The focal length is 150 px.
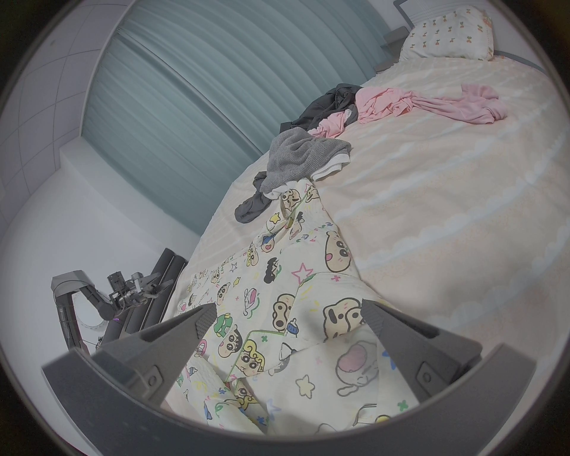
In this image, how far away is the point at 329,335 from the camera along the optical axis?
0.11 meters

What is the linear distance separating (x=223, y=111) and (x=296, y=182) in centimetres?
135.2

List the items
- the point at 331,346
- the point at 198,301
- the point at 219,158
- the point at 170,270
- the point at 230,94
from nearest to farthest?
the point at 331,346 → the point at 198,301 → the point at 230,94 → the point at 219,158 → the point at 170,270

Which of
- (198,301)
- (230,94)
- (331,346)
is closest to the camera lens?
(331,346)

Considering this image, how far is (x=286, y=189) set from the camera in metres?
0.34

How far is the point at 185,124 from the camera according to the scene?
3.844ft

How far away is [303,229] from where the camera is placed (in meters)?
0.21

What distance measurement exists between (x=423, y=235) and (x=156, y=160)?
2.25 meters

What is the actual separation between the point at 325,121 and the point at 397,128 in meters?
0.23

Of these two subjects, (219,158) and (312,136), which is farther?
(219,158)

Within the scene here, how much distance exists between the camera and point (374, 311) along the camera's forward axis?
0.238 feet

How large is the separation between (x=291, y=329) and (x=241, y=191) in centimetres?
73.7

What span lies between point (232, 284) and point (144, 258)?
6.995ft

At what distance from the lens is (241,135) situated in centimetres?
127.8

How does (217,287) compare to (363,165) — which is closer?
(363,165)

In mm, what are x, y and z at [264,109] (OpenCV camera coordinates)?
(-176, -1019, 1111)

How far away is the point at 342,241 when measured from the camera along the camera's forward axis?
172mm

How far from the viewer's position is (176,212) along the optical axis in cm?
194.5

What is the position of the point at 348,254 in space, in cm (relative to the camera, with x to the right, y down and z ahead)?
(6.9, 2.8, 15.7)

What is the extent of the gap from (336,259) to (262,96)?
1456 mm

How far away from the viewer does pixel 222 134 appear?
1275 millimetres

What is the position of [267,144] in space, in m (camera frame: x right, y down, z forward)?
(-0.162, -0.783, 1.330)

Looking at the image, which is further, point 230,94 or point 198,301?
point 230,94
